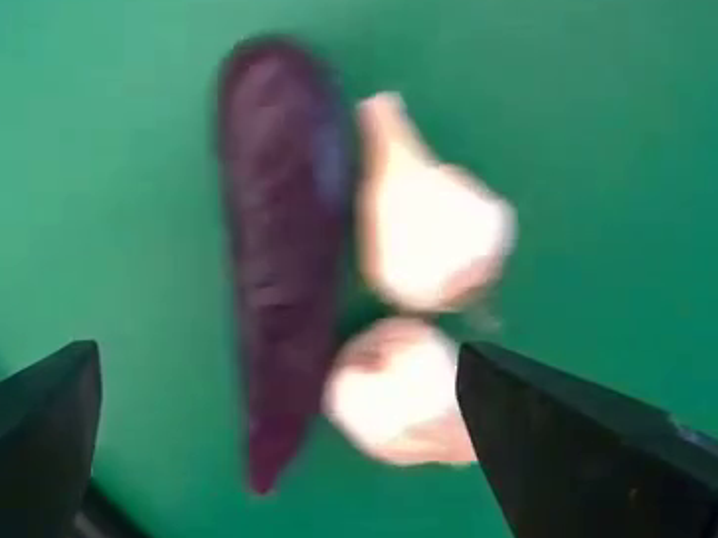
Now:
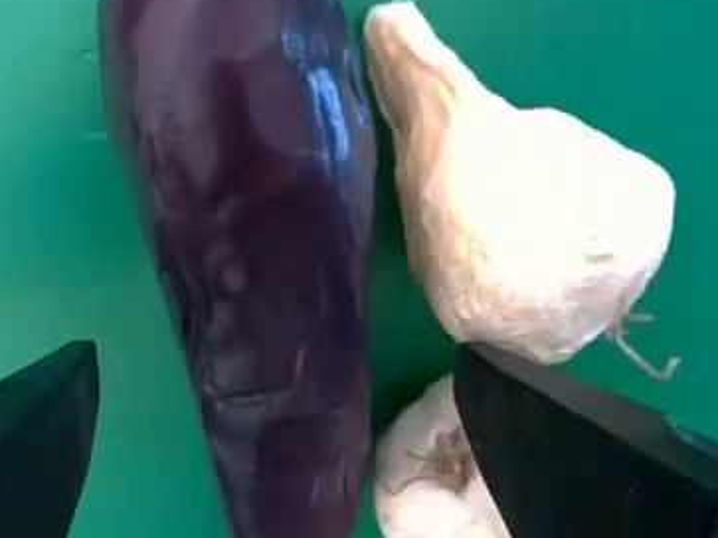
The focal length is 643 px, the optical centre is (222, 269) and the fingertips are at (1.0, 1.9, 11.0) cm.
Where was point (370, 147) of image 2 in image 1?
[345, 173]
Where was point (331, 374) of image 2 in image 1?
[310, 287]
